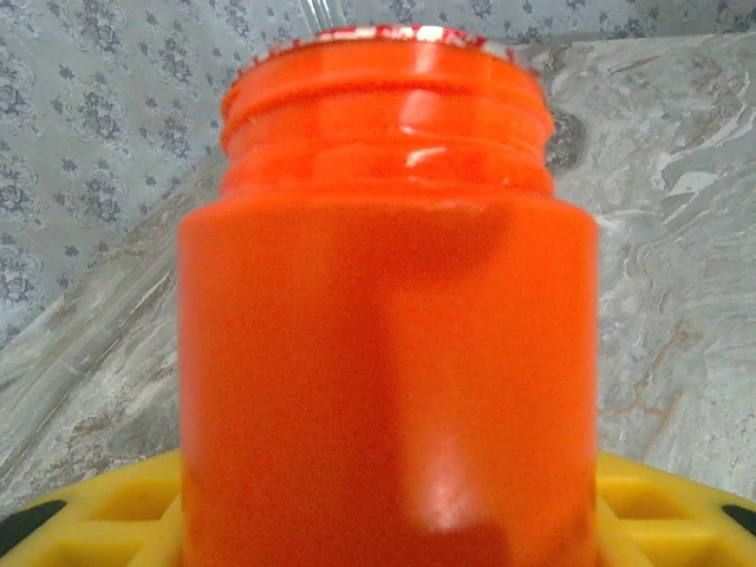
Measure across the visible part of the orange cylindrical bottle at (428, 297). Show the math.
Physical span ≈ 5.2 cm
Edge pixels: (180, 297), (594, 297)
Apparent span = 594 - 180 = 414 px
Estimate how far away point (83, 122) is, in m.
0.464
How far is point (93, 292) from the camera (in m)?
0.443
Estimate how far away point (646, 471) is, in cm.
7.0
